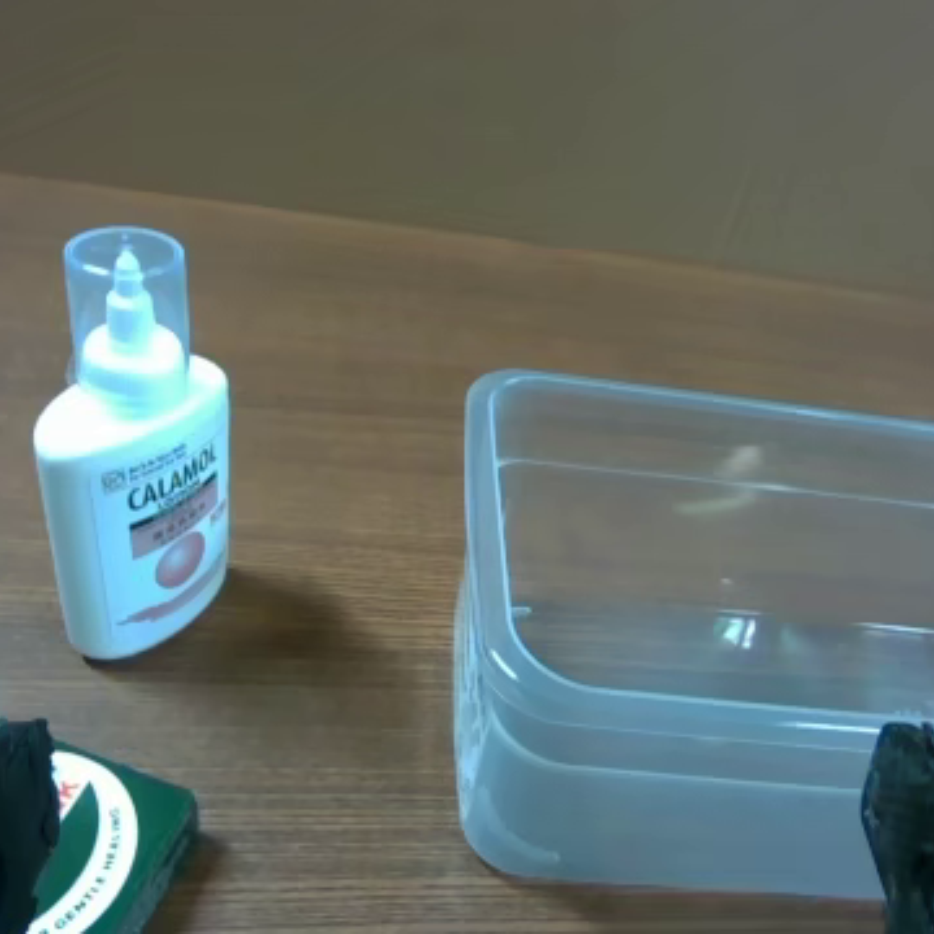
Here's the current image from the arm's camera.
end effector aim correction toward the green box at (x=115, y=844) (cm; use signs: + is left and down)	(8.7, 10.4)
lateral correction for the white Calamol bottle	left
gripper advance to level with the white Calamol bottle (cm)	13.9
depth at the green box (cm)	20.9
